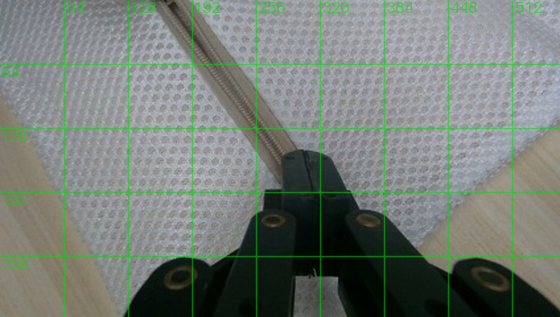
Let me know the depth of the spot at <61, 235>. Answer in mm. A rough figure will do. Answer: roughly 114mm
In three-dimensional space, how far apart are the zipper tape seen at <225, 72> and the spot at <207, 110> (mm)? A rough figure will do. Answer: roughly 15mm
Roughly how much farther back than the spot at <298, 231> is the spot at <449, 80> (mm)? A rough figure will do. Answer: roughly 42mm
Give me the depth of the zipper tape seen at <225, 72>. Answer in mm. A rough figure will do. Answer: roughly 105mm
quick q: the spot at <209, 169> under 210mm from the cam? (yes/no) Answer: yes
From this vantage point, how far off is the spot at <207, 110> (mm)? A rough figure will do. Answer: roughly 103mm
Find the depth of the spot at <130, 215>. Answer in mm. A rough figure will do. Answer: roughly 98mm
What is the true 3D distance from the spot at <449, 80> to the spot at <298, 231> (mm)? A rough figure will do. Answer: roughly 92mm
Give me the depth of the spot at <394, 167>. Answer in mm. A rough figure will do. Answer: roughly 96mm
